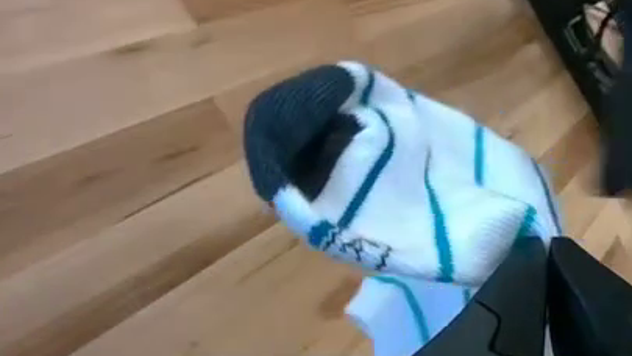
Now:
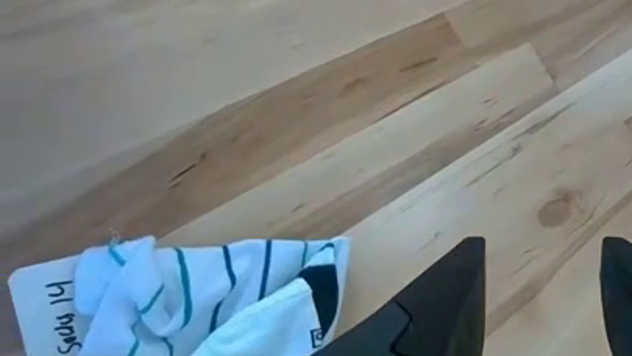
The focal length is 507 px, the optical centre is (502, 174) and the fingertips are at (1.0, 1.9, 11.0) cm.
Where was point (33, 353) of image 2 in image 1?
out of view
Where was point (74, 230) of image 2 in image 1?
out of view
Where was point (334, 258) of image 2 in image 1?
out of view
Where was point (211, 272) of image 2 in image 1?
out of view
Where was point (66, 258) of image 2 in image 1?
out of view
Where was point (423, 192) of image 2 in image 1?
[179, 297]
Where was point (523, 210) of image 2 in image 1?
[304, 303]
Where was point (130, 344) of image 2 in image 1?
out of view
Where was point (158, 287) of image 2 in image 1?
out of view
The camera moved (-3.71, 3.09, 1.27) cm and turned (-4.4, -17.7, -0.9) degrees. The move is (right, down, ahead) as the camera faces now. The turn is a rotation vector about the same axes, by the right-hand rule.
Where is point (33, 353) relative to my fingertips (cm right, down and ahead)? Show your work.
Same point in image 1: out of view, so can't triangulate
Estimated depth ≈ 19.6 cm
Right of the camera ≈ -18.4 cm
Down from the camera ≈ 7.0 cm
From the fingertips = (right, down, depth) − fingertips = (-18.4, 7.0, 19.6) − (1.0, 1.9, 11.0) = (-19.4, 5.1, 8.6) cm
Between the fingers? no
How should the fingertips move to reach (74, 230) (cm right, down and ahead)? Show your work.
Same point in image 1: out of view, so can't triangulate
Estimated depth ≈ 22.3 cm
Right of the camera ≈ -19.1 cm
Down from the camera ≈ 2.5 cm
From the fingertips = (right, down, depth) − fingertips = (-19.1, 2.5, 22.3) − (1.0, 1.9, 11.0) = (-20.1, 0.6, 11.3) cm
Between the fingers? no
